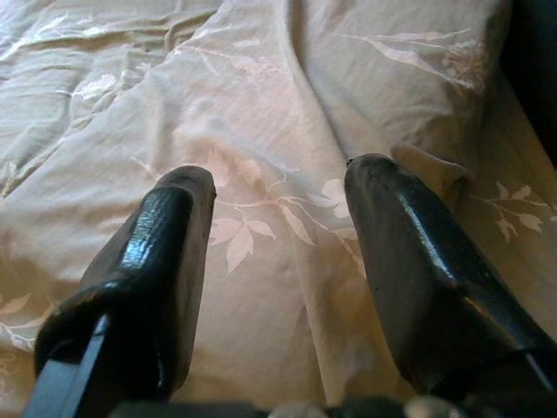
<question>distance camera the point at (43, 37)</question>
<answer>661 millimetres</answer>
<question>how far away is the point at (302, 164) from the point at (299, 264)</question>
<answer>84 millimetres</answer>
<question>Is the point at (121, 153) in front of the point at (248, 190), as seen from the camera?</question>
<answer>no</answer>
<question>Would you say the point at (299, 264) is behind the point at (352, 213), depth-wise, from the camera's view?</question>
<answer>yes</answer>
<question>Is the point at (302, 164) more than 430 millimetres from where the picture was taken?</question>
<answer>no</answer>
<question>how far apart the point at (248, 190) and the point at (43, 37)</question>
<answer>653 millimetres</answer>
<question>The point at (506, 241) is how far from the camera?</question>
<answer>363 millimetres</answer>
